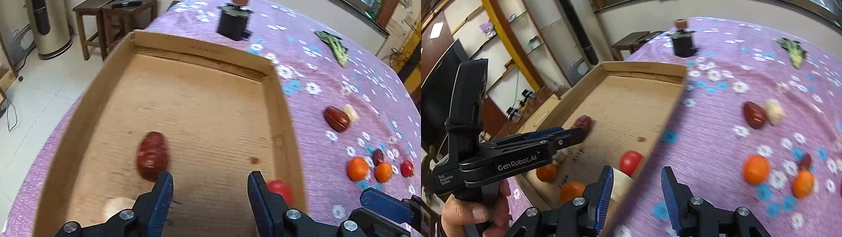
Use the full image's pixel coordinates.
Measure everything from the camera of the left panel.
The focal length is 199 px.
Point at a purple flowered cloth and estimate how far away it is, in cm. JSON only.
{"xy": [316, 49], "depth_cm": 43.3}
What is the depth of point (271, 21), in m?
0.478
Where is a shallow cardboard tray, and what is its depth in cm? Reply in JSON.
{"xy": [278, 95], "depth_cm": 23.7}
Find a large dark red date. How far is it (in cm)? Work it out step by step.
Pixel: (152, 155)
Edge pixels: (137, 150), (169, 163)
Span in pixels = √((169 − 137)² + (163 − 150)²) = 35 px
Physical span ≈ 2.8 cm
Depth = focal length × physical span / span in pixels = 199 × 2.8 / 35 = 15.9 cm
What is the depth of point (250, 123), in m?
0.231
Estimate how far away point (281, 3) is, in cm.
109.4
